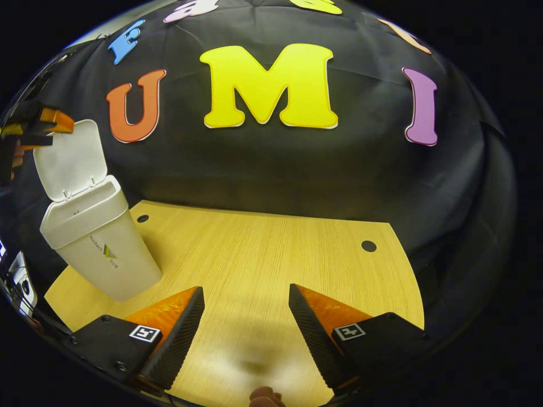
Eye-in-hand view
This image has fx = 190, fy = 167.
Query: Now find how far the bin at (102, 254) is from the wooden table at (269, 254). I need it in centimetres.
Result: 39.6
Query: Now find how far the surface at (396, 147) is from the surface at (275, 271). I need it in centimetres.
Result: 50.6
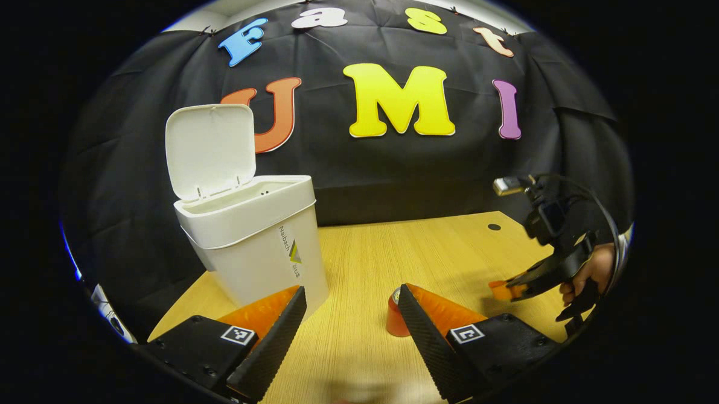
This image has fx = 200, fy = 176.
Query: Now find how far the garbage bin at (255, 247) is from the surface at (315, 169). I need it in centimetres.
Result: 40.4
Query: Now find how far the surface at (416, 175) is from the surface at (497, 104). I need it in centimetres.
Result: 46.9
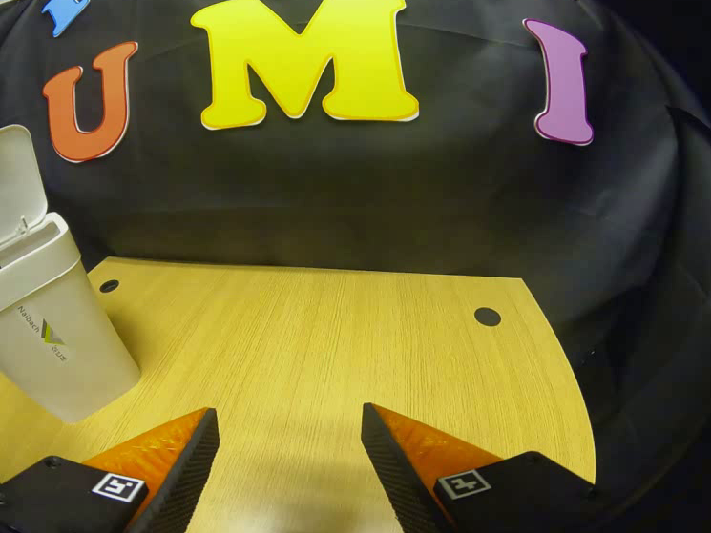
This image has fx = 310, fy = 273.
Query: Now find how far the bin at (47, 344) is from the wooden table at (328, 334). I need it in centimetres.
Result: 40.4
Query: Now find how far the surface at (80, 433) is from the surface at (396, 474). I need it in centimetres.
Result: 45.5
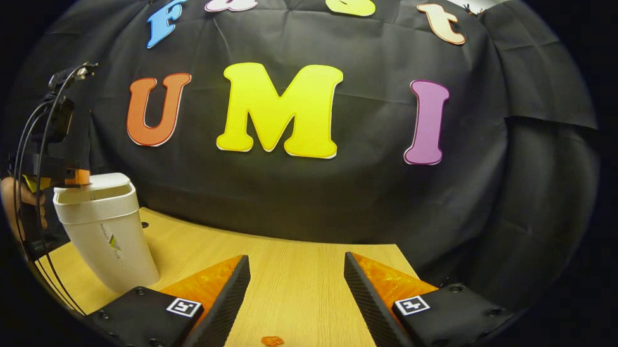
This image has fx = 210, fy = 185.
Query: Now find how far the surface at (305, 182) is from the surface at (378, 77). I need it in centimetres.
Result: 42.2
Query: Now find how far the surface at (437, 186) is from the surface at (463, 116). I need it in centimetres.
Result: 29.4
